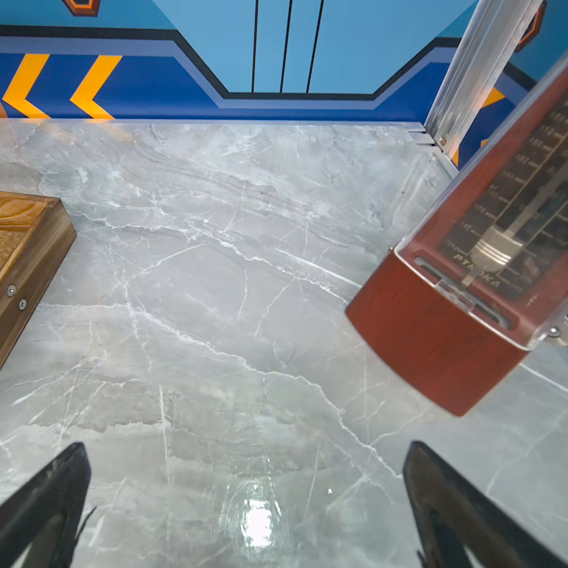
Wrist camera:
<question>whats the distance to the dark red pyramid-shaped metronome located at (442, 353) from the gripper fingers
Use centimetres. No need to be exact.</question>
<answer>14 cm</answer>
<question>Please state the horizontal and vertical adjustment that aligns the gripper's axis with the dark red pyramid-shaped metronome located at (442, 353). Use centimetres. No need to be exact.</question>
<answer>11 cm to the right, 3 cm down</answer>
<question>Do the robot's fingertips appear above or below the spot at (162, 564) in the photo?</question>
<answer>above</answer>
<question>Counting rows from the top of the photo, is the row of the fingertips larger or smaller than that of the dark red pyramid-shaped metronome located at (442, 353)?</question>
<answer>larger</answer>
